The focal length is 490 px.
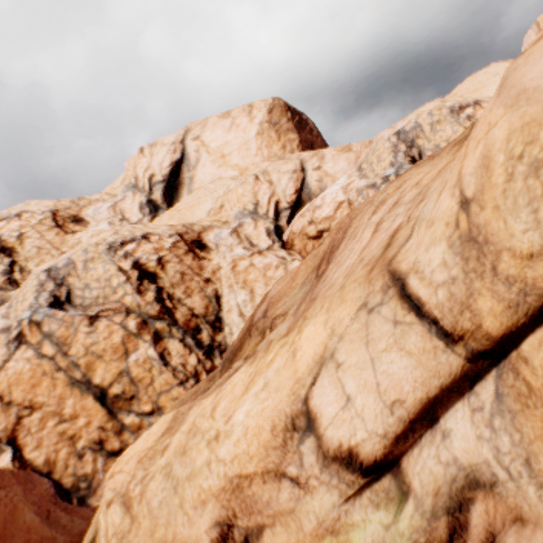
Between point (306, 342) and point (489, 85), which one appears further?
point (489, 85)

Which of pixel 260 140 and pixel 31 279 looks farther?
pixel 260 140

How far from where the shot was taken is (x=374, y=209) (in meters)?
9.99

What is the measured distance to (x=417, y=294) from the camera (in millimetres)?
6685

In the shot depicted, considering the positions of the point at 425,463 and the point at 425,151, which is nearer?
the point at 425,463

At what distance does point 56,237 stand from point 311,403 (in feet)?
260

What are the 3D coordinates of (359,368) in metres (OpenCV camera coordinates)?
(1.28, 1.36, 7.02)

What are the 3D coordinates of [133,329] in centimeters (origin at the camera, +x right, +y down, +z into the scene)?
(-892, 376, 3543)

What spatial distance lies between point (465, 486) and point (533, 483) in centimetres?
88

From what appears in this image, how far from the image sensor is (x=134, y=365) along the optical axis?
34.7m

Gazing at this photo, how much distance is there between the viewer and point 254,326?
1199 cm

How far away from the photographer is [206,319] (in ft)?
125

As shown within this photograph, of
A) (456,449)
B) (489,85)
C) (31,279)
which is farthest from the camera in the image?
(489,85)

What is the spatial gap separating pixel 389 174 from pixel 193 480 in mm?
34554

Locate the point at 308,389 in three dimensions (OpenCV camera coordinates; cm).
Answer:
(59, 170, 732)

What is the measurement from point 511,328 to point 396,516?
9.71 ft

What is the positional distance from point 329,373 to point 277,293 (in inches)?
187

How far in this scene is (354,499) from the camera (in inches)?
282

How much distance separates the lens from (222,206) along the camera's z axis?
46.9m

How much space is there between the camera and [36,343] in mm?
35141

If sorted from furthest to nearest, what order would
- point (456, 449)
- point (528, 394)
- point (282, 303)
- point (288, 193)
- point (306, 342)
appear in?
point (288, 193)
point (282, 303)
point (306, 342)
point (456, 449)
point (528, 394)

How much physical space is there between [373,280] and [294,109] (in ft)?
239

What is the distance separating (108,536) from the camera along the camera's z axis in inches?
343
